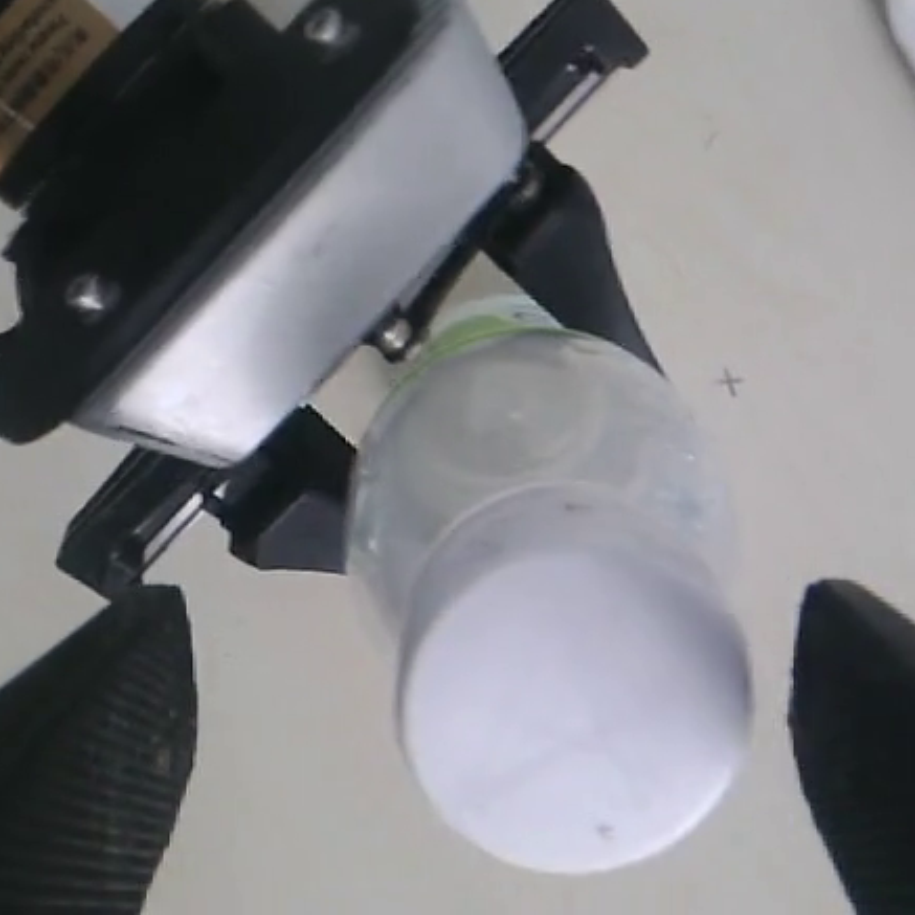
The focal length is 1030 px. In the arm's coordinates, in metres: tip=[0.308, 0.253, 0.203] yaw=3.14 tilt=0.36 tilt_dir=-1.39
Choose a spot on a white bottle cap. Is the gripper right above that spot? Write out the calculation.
White bottle cap: pixel (578, 700)
Where the gripper would land: (499, 662)
Gap right in the picture ≈ 0.009 m
Gap up in the picture ≈ -0.003 m
Picture right, in the arm's axes = (cos(yaw), sin(yaw)) = (cos(3.14), sin(3.14)) = (-1.000, 0.002)
Picture up, in the arm's axes = (-sin(yaw), cos(yaw)) = (-0.002, -1.000)
Move = gap right × picture right + gap up × picture up = 0.009 × (-1.000, 0.002) + (-0.003) × (-0.002, -1.000) = (-0.009, 0.003) m
Goal = tip + move = (0.308, 0.253) + (-0.009, 0.003) = (0.299, 0.256) m
Length of the move = √((-0.009)² + 0.003²) = 0.009 m
Lined up (within 0.02 m)? 0.009 < 0.02, so yes
